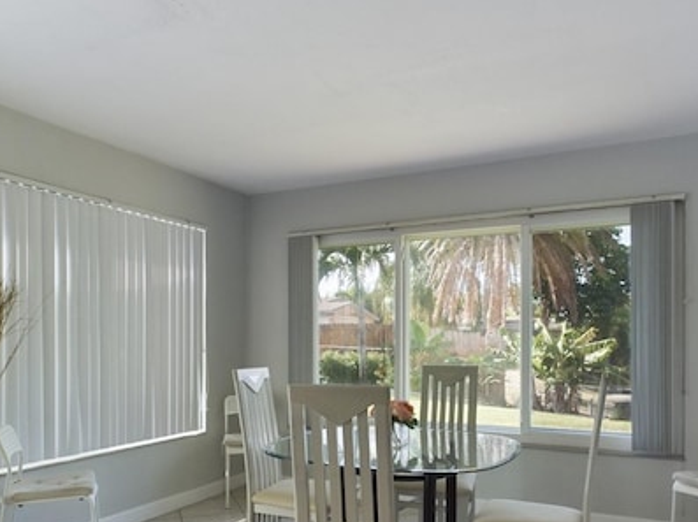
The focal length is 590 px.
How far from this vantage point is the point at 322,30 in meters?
2.51

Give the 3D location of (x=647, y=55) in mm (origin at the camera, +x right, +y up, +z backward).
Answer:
(1335, 911, -2760)

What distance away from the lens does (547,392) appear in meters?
4.19

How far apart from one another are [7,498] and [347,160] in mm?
2991

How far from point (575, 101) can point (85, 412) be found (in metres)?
3.44

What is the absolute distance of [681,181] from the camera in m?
3.89

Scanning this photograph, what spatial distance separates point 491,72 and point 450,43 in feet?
1.27

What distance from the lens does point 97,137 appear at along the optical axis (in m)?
3.90

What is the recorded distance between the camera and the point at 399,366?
471 centimetres

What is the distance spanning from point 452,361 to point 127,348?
7.81ft

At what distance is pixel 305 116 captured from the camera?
351 cm

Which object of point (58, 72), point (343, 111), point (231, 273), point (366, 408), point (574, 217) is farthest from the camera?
point (231, 273)

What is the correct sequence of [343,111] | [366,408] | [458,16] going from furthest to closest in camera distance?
[343,111]
[458,16]
[366,408]

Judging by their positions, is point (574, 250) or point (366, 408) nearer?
point (366, 408)

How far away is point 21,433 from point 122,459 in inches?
31.4

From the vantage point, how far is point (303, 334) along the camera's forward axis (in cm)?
501

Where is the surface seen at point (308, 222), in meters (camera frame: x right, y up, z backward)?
(-0.35, 0.32, -5.14)

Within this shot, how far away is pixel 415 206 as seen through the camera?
4.72m

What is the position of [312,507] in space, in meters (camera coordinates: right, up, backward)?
(-0.14, -0.92, -2.15)

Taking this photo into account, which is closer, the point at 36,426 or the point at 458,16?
the point at 458,16

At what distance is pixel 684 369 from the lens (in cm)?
376

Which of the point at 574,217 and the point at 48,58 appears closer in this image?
the point at 48,58

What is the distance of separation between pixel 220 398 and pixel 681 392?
3.39 metres
